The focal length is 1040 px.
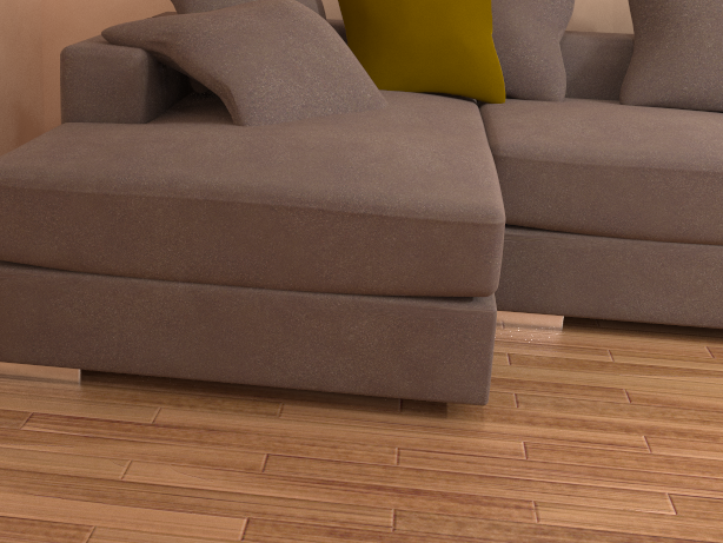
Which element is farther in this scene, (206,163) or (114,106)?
(114,106)

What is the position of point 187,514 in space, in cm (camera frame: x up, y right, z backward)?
(-48, -35, -208)

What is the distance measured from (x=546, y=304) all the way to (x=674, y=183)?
0.49 metres

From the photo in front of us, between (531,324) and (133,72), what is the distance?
1.38 meters

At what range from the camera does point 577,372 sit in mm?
2860

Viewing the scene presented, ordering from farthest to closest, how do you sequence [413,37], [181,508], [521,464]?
[413,37] → [521,464] → [181,508]

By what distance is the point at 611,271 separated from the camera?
305cm

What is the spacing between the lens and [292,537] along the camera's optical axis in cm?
203

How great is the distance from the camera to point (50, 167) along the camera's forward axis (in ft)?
7.99

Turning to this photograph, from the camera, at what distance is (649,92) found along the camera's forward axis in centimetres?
362

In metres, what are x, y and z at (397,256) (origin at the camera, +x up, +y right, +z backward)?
(0.04, 0.08, -2.40)

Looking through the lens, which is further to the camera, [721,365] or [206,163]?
[721,365]

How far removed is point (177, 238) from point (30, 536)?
76cm

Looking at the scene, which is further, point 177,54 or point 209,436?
point 177,54

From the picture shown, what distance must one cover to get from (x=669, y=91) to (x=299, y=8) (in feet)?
4.29

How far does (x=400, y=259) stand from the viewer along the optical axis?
7.87 feet

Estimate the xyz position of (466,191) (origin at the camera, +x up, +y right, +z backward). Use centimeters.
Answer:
(19, 25, -246)

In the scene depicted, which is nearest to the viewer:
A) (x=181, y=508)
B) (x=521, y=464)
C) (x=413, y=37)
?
(x=181, y=508)

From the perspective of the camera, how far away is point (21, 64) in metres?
4.18

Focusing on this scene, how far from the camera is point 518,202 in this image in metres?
3.00

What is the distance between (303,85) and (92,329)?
3.14 ft

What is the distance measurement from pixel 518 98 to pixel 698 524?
1.90 m

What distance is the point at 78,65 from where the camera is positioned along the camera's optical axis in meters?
2.96
